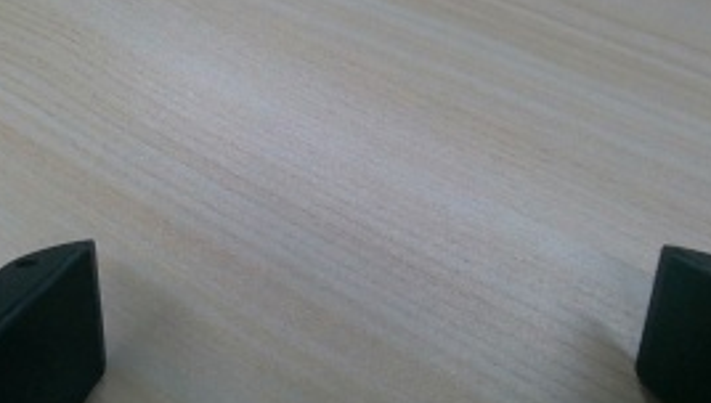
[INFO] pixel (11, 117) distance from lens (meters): 0.116
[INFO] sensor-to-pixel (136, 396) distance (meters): 0.090
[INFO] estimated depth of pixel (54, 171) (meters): 0.110
